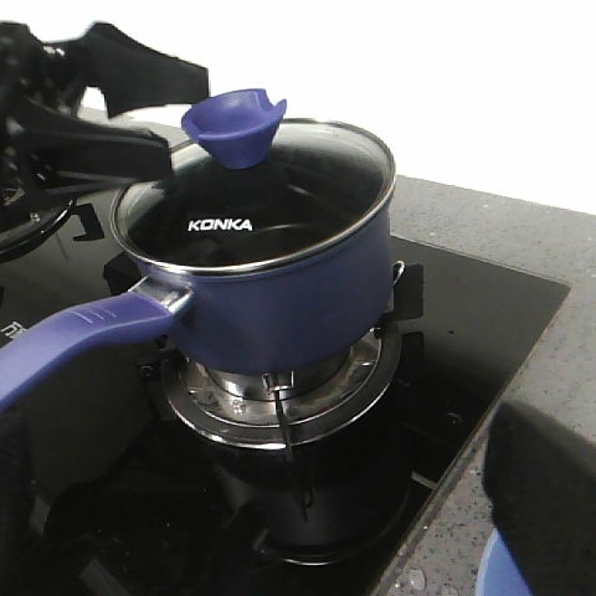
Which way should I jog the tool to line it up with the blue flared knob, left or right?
Left
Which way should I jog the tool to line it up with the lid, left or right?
Left
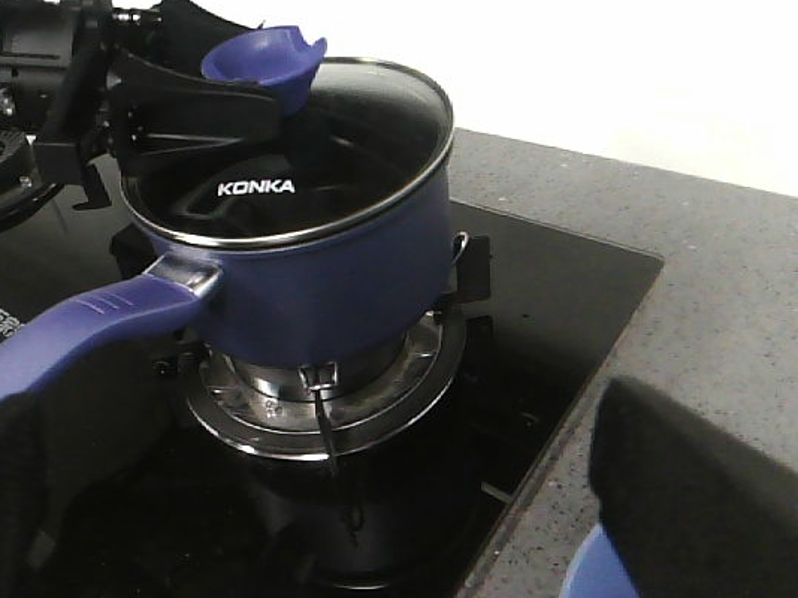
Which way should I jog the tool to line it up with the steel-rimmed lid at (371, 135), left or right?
Right
